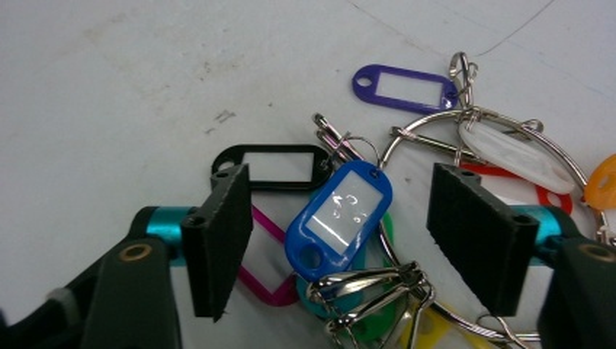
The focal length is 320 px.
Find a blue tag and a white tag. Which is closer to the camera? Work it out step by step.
Blue tag: at (337, 218), depth ≈ 10.0 cm
White tag: at (513, 156), depth ≈ 12.1 cm
Compare the depths: 10.0 < 12.1
Closer: blue tag
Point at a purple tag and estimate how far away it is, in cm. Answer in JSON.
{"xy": [403, 87], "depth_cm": 14.4}
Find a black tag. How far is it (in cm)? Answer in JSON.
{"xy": [272, 166], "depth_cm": 12.3}
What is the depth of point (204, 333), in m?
0.100
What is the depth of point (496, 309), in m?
0.066
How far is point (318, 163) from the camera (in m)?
0.121
